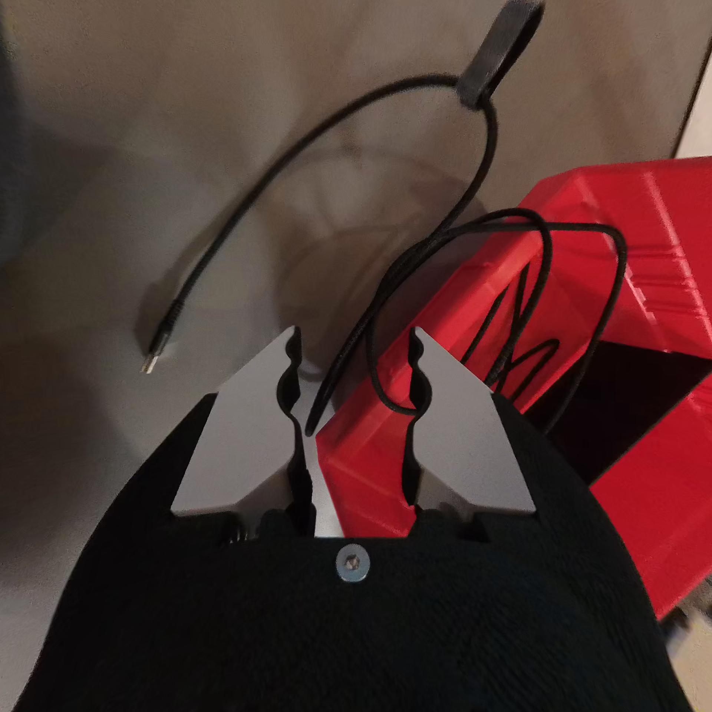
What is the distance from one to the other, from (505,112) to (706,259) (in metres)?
0.13

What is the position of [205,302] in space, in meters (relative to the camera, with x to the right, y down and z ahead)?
(-0.086, -0.031, 0.172)

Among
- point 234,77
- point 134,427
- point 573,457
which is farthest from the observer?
point 573,457

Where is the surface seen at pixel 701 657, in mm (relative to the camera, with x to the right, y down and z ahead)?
(3022, 2637, 2611)

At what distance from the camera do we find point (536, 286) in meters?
0.15

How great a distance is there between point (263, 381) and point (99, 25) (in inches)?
6.73

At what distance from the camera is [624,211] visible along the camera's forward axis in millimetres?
147

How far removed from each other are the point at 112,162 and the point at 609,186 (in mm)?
236

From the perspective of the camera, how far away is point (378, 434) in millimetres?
223

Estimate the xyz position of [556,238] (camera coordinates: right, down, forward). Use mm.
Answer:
(126, -74, 188)

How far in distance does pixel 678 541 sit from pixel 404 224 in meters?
0.35

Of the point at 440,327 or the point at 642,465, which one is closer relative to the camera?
the point at 440,327

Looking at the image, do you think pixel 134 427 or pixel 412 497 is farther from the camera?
pixel 134 427

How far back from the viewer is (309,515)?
237 mm

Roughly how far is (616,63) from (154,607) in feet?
1.07

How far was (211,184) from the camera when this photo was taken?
0.15 m

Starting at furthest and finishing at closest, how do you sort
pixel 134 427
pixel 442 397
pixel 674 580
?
pixel 674 580, pixel 134 427, pixel 442 397

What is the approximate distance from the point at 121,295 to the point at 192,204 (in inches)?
2.44

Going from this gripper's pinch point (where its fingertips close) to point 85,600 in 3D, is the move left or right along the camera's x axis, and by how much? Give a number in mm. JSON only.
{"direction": "left", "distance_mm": 44}

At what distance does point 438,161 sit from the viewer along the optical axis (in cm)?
17.9

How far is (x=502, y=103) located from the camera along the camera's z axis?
0.18m

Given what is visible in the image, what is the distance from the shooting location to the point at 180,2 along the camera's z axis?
131 millimetres

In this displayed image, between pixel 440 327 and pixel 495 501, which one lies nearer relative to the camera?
pixel 495 501

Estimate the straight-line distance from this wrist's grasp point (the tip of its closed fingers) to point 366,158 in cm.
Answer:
9.9

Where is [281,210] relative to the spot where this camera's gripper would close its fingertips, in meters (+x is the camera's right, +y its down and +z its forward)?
(-0.042, -0.067, 0.014)

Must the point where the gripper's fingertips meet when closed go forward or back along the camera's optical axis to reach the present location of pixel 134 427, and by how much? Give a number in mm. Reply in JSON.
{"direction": "forward", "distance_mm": 31}

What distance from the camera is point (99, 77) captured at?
5.20 inches
